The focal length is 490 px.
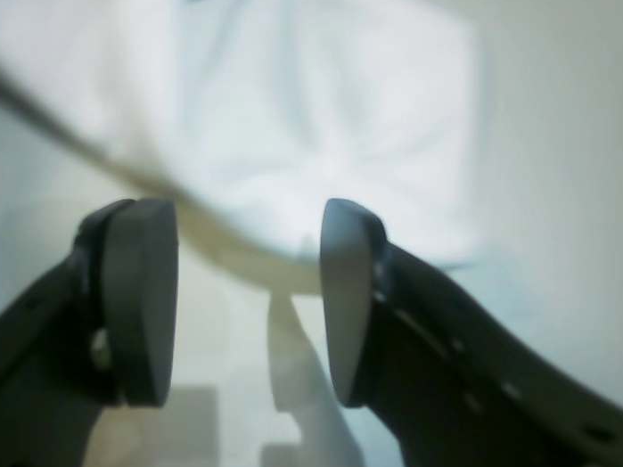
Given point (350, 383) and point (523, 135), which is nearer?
point (350, 383)

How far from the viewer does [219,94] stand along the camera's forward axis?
191mm

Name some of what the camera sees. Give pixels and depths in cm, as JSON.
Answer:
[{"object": "t-shirt", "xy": [309, 116], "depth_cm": 18.8}]

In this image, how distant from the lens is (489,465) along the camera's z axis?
61 mm

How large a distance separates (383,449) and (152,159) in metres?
0.132

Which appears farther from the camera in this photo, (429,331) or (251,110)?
(251,110)

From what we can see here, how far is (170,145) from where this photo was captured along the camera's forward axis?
186 millimetres

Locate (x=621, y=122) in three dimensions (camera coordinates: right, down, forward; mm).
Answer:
(110, -39, 185)

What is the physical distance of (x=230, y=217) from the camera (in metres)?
0.178

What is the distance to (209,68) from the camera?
19.5 cm

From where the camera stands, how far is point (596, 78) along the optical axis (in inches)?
7.47

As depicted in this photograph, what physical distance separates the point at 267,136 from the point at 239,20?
0.173 feet

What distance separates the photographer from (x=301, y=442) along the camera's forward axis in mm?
157

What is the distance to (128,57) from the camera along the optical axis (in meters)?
0.198

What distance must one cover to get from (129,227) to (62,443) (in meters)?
0.038

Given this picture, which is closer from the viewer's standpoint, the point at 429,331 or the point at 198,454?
the point at 429,331

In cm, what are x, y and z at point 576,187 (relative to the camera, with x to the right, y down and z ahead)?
(9.1, -1.6, 17.8)

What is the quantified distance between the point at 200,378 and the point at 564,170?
14.6 centimetres
